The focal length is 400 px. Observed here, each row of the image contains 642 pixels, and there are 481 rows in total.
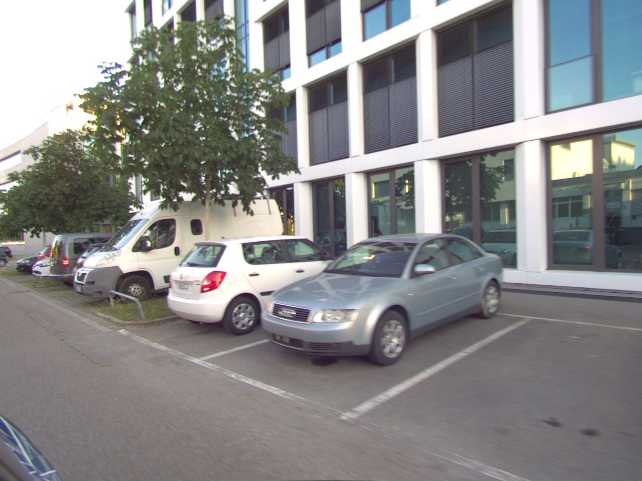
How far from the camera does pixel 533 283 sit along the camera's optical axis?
8899mm

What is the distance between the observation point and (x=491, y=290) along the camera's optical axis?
20.6 ft

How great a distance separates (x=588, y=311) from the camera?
21.1ft

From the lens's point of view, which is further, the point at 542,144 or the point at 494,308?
the point at 542,144

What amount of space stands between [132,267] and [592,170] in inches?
408

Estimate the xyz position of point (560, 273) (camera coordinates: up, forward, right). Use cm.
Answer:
(-70, 845, 515)

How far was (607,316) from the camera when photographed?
20.0ft

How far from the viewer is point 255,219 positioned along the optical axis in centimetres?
1175

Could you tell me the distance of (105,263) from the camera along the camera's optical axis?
9376 mm

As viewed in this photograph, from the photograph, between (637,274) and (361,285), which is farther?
(637,274)

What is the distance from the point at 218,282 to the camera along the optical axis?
6.00 metres

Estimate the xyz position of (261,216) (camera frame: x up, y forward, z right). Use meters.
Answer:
(0.68, 11.90, -1.77)

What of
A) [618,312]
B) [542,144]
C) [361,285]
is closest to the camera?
[361,285]

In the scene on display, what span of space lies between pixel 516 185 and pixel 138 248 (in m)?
8.99

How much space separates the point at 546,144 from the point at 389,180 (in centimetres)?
445

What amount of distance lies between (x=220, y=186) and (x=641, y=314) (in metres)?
8.08

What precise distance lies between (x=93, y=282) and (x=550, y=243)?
1036 centimetres

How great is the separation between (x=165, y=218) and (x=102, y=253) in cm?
168

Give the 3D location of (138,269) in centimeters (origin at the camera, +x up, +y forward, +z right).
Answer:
(-65, 949, -426)

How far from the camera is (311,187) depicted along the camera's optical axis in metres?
14.9

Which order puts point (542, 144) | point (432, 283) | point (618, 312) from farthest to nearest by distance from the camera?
point (542, 144) > point (618, 312) > point (432, 283)

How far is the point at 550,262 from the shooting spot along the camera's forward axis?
894 centimetres

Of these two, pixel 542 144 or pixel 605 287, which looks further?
pixel 542 144
